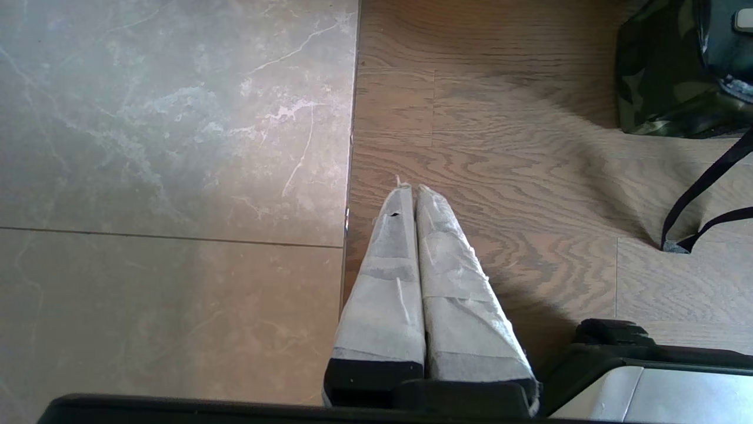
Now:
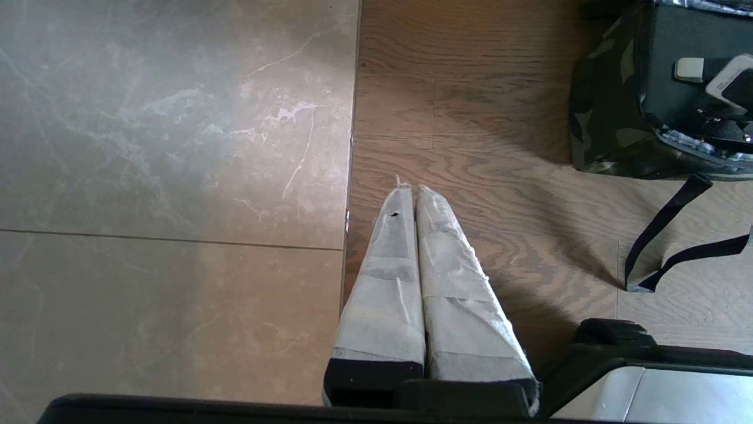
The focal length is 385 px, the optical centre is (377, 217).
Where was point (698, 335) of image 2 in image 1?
[697, 333]
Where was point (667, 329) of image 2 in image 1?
[667, 326]
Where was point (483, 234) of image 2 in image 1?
[483, 231]
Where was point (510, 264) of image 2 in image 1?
[509, 261]
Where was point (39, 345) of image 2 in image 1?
[39, 343]
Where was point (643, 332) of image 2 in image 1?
[643, 334]
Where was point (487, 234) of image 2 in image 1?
[487, 231]
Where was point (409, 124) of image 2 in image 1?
[408, 122]
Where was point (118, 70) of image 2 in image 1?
[119, 69]
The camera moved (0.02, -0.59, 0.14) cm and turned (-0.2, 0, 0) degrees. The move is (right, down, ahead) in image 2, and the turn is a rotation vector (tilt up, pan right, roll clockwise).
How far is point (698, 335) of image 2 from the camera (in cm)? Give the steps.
In image 1: (697, 333)
Lens distortion: small
With the camera's turn undone = (697, 333) rotated by (0.2, 0, 0) degrees = (697, 332)
Disparity in y = 332 - 335 = -3 px, too small to triangulate
Depth ≈ 60.9 cm
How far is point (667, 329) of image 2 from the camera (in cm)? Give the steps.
In image 1: (667, 326)
Lens distortion: small
With the camera's turn undone = (667, 326) rotated by (0.2, 0, 0) degrees = (667, 325)
Disparity in y = 325 - 329 = -4 px, too small to triangulate
Depth ≈ 61.0 cm
